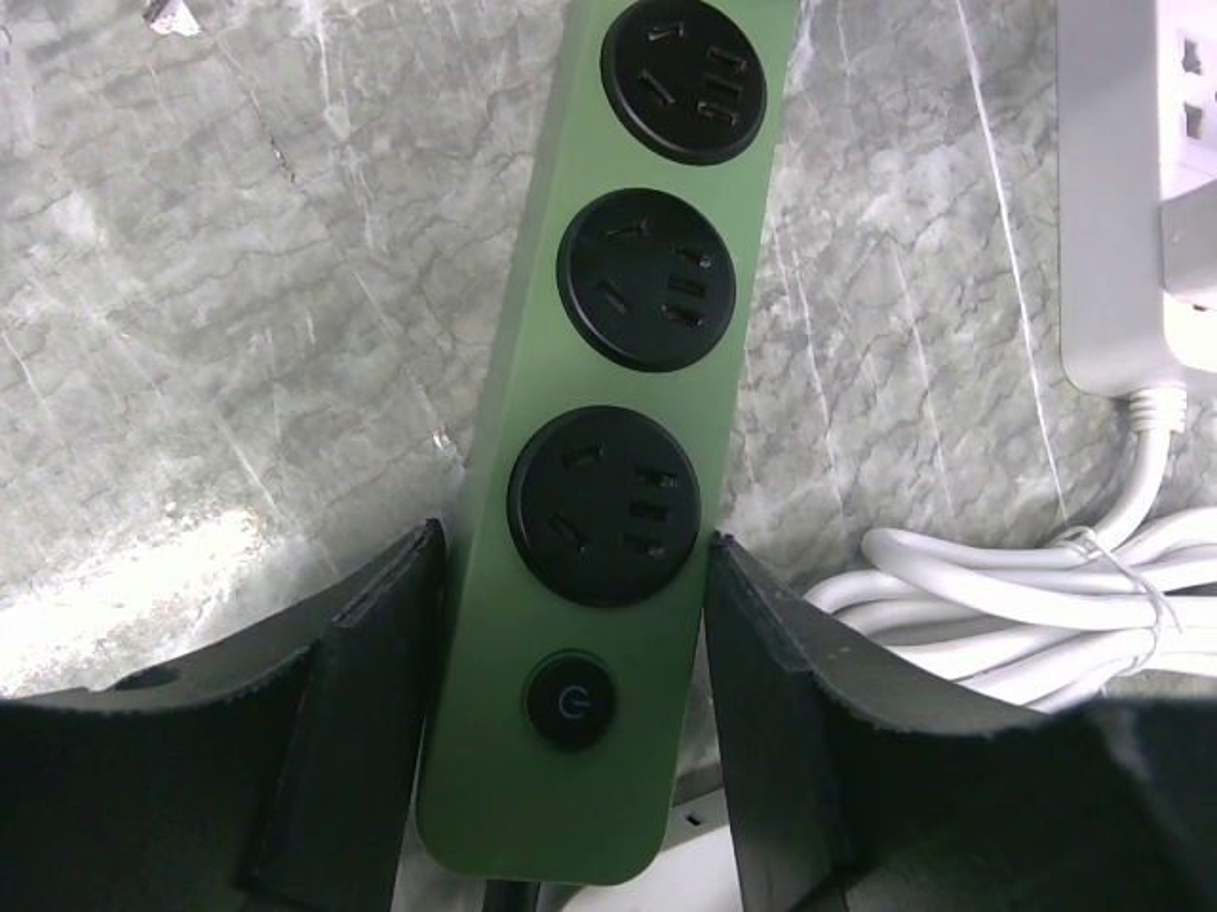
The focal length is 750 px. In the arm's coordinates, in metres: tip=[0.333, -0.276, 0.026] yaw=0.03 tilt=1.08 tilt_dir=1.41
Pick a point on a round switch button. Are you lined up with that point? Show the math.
Round switch button: at (573, 698)
Going straight down, the gripper lands at: (576, 549)
Offset right in the image: about -0.006 m
Offset up in the image: about -0.027 m
Image right, in the arm's axes = (cos(yaw), sin(yaw)) = (cos(0.03), sin(0.03)) = (1.000, 0.030)
Image up, in the arm's axes = (-sin(yaw), cos(yaw)) = (-0.030, 1.000)
Move = offset right * image right + offset up * image up = -0.006 * (1.000, 0.030) + (-0.027) * (-0.030, 1.000) = (-0.005, -0.027) m
Target = tip + move = (0.333, -0.276) + (-0.005, -0.027) = (0.328, -0.303) m
Distance to move = sqrt((-0.005)^2 + (-0.027)^2) = 0.027 m
Lined up (within 0.02 m)? 0.027 >= 0.02, so no
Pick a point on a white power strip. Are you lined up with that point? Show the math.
White power strip: at (1138, 61)
Going straight down, the gripper lands at: (576, 549)
Offset right in the image: about 0.156 m
Offset up in the image: about 0.139 m
Image right, in the arm's axes = (cos(yaw), sin(yaw)) = (cos(0.03), sin(0.03)) = (1.000, 0.030)
Image up, in the arm's axes = (-sin(yaw), cos(yaw)) = (-0.030, 1.000)
Move = offset right * image right + offset up * image up = 0.156 * (1.000, 0.030) + 0.139 * (-0.030, 1.000) = (0.152, 0.144) m
Target = tip + move = (0.333, -0.276) + (0.152, 0.144) = (0.485, -0.132) m
Distance to move = sqrt(0.152^2 + 0.144^2) = 0.209 m
Lined up (within 0.02 m)? 0.209 >= 0.02, so no
